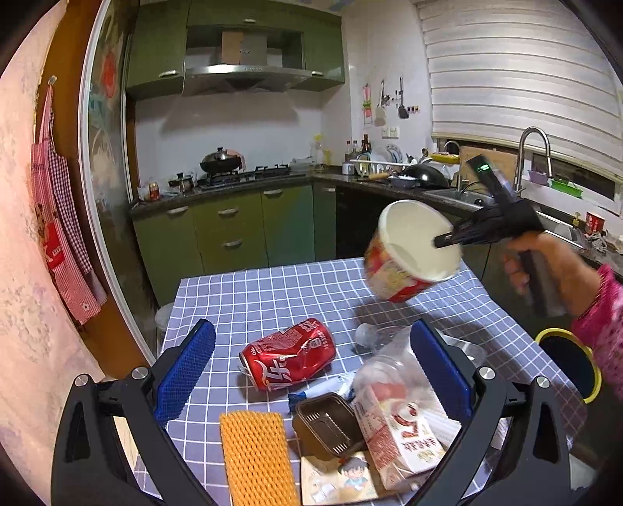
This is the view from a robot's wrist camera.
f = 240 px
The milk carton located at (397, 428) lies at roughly 6.2in from the camera.
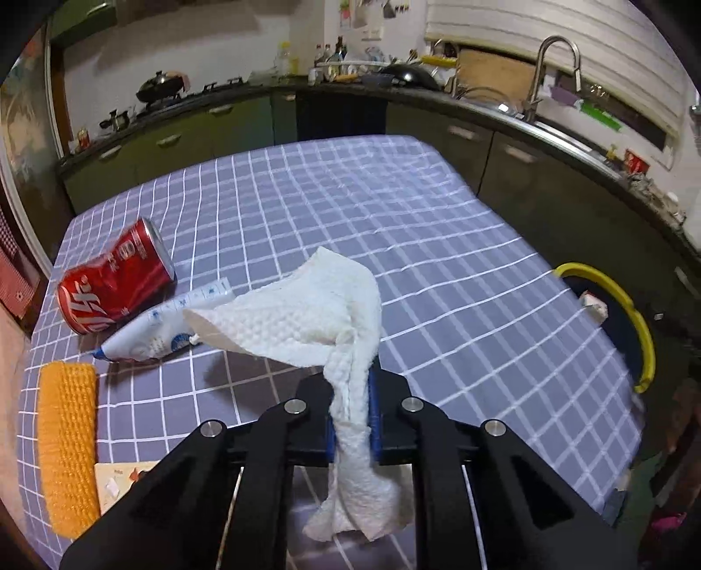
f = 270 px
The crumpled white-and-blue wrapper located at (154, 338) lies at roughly 5.6in from the camera.
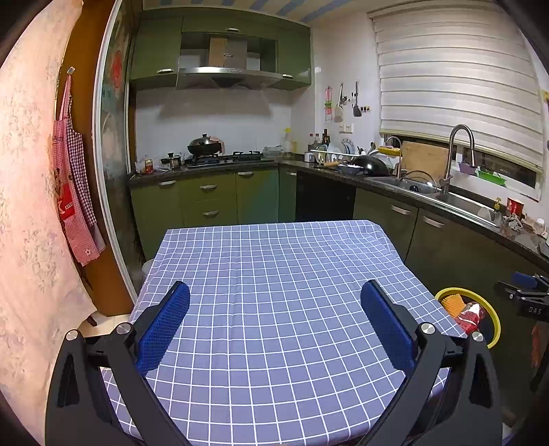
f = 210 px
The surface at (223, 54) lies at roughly 54.5in from the camera.
